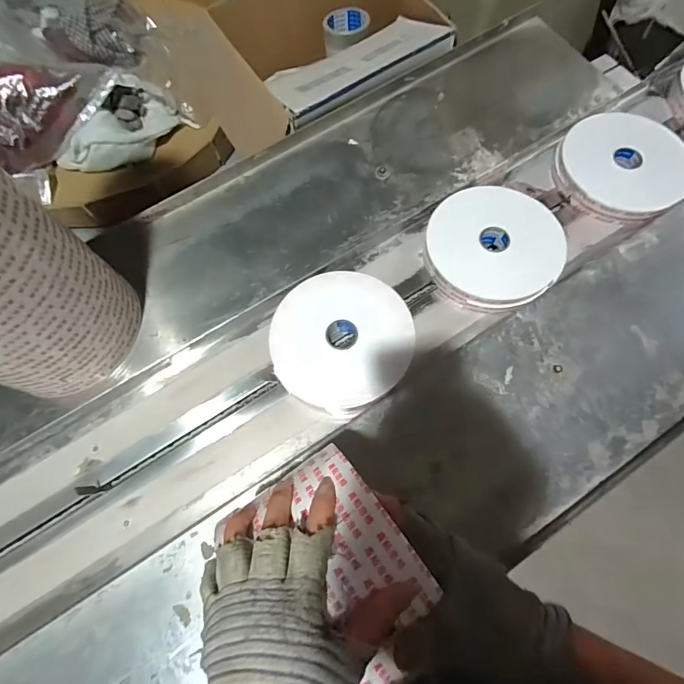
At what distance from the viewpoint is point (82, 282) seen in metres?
0.435

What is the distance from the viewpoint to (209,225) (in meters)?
0.585

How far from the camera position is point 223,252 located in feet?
1.871

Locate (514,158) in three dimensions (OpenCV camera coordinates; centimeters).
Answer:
(26.0, -27.7, 61.5)

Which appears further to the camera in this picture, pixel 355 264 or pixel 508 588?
pixel 355 264

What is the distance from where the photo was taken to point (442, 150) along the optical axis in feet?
2.039

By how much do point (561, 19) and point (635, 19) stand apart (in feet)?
0.432

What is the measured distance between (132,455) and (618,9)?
1089mm

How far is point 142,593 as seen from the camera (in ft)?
1.391

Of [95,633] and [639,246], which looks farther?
[639,246]

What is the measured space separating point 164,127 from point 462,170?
669 mm

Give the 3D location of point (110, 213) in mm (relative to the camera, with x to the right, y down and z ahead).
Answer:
(-448, -249, 790)

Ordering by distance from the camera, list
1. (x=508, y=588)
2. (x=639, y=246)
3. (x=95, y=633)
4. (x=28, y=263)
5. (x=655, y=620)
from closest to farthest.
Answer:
(x=508, y=588), (x=28, y=263), (x=95, y=633), (x=639, y=246), (x=655, y=620)

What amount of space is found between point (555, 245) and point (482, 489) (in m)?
0.335

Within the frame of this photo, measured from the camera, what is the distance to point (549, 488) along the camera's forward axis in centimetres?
45.0

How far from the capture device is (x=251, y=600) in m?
0.247

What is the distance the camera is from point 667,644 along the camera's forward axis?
1.131 meters

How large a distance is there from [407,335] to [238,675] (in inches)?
14.56

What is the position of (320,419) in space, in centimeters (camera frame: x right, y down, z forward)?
(-2.7, 9.8, 51.3)

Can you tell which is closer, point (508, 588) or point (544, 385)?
point (508, 588)

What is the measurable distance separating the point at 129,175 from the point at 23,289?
0.576 metres

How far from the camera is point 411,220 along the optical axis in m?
0.592

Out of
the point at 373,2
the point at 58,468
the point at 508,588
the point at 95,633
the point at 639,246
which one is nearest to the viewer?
the point at 508,588
